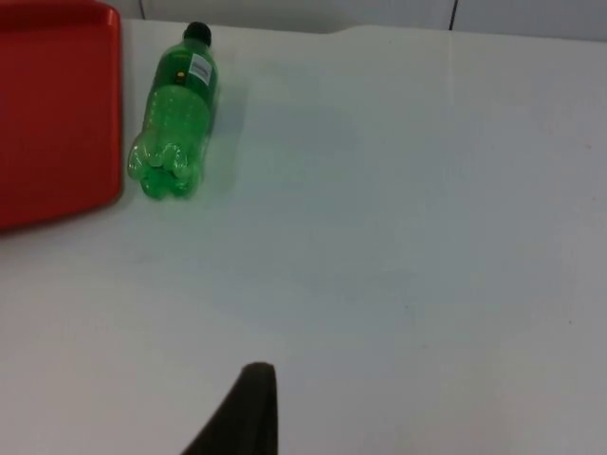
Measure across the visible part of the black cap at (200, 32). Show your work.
True span ~ 2.6 cm
Endpoints: (187, 28), (210, 36)
Span in the image = sqrt((210 - 187)**2 + (36 - 28)**2) = 24 px
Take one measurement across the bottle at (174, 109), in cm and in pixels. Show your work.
True span ~ 6.1 cm
Endpoints: (147, 100), (211, 121)
Span in the image = sqrt((211 - 147)**2 + (121 - 100)**2) = 67 px
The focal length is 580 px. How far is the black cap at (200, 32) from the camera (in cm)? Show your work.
Depth = focal length * true span / span in the image = 580 * 2.6 / 24 = 62.8 cm
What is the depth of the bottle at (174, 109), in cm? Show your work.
Depth = focal length * true span / span in the image = 580 * 6.1 / 67 = 52.8 cm
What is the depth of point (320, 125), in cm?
58.9
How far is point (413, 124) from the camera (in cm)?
58.9
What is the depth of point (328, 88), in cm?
62.8
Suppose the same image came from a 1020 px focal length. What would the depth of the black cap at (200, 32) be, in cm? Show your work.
Depth = focal length * true span / span in the image = 1020 * 2.6 / 24 = 110.5 cm
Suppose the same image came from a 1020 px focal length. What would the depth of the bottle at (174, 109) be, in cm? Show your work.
Depth = focal length * true span / span in the image = 1020 * 6.1 / 67 = 92.9 cm
